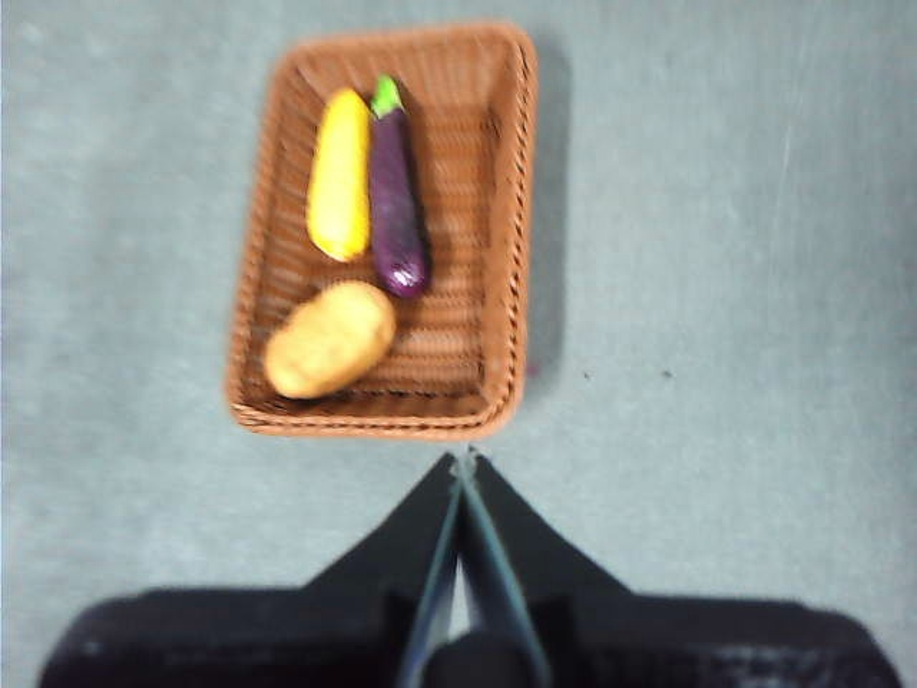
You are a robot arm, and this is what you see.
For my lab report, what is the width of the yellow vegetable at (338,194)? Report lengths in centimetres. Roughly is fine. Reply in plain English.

From the image, the width of the yellow vegetable at (338,194) is estimated at 4 centimetres.

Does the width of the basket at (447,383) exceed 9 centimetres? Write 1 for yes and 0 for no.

1

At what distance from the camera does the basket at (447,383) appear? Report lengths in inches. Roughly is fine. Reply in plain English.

Relative to the camera, the basket at (447,383) sits at a depth of 18 inches.

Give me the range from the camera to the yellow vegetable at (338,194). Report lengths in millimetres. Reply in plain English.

The yellow vegetable at (338,194) is at a depth of 450 millimetres.

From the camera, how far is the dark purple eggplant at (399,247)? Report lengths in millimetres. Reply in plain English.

Seen from the camera, the dark purple eggplant at (399,247) lies at a depth of 430 millimetres.

